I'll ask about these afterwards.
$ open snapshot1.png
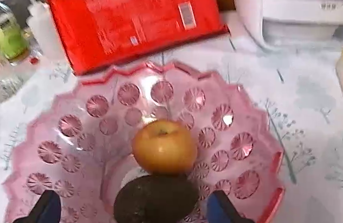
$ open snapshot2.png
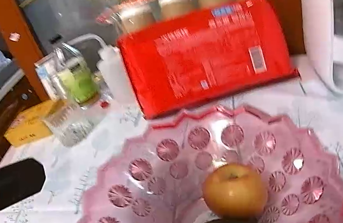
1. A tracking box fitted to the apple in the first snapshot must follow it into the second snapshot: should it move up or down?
Down
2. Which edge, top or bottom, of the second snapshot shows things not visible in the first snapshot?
Top
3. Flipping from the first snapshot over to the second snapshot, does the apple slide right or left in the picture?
Right
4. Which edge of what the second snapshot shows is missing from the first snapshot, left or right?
Left
